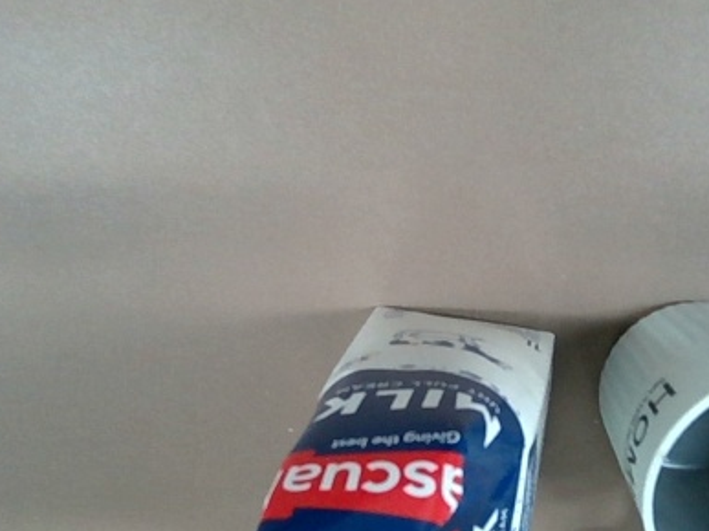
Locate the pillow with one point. Not in view
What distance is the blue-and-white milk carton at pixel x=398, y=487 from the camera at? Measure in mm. 136
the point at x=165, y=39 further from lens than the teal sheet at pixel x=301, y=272 Not in frame
